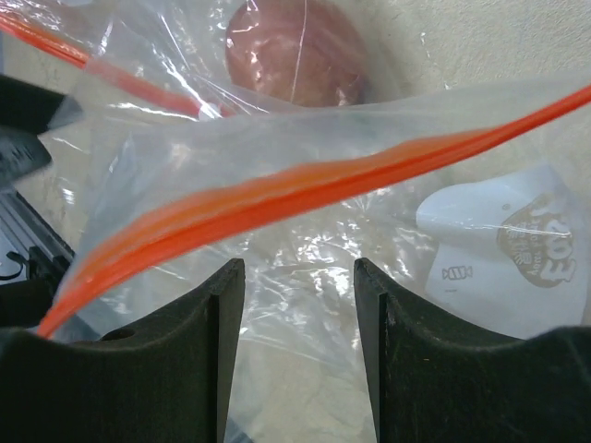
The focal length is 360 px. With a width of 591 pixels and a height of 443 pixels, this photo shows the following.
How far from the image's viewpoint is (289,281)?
22.6cm

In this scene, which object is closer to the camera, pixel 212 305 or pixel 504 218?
pixel 212 305

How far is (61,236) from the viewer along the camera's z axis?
0.478 metres

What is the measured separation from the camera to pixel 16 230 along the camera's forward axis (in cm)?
60.3

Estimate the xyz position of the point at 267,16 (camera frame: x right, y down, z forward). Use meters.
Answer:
(-0.018, -0.111, 0.190)

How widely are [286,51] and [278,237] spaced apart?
10.5 centimetres

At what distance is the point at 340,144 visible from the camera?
0.191m

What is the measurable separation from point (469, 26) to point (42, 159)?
0.180m

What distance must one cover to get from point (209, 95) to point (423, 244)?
0.175 metres

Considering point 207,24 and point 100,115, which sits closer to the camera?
point 207,24

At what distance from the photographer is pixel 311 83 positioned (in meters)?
0.186

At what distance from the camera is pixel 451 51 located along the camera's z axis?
0.152 metres

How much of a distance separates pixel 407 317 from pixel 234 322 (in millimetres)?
60

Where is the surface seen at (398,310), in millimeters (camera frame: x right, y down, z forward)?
(24, 21, 90)

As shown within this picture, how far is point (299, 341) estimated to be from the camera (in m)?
0.227

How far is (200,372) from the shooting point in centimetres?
8.3

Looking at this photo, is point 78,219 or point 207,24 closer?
point 207,24

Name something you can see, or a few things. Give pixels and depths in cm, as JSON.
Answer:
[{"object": "brown round emblem", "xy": [540, 242], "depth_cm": 13.9}, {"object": "zip-top bag", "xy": [277, 314], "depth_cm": 23.7}, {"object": "white label", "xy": [489, 231], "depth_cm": 15.0}]
